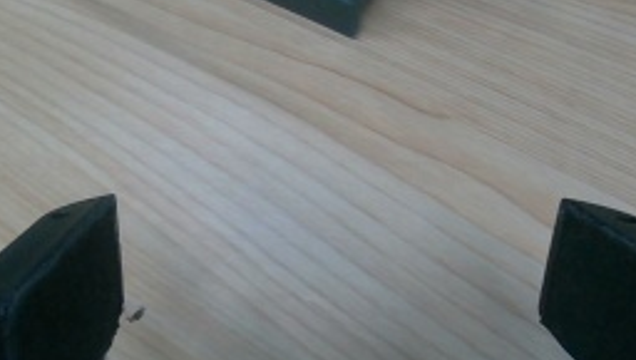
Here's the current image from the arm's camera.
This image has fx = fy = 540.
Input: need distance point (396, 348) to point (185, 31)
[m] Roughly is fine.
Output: About 0.13 m, straight-line.
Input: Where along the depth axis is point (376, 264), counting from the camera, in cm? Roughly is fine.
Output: Looks like 14 cm.
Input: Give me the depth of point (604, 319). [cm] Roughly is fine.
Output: I'd say 8 cm.
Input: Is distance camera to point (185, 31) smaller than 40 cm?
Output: Yes.
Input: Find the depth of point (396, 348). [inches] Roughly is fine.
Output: About 5 in.
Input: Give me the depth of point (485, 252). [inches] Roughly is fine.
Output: Roughly 6 in.
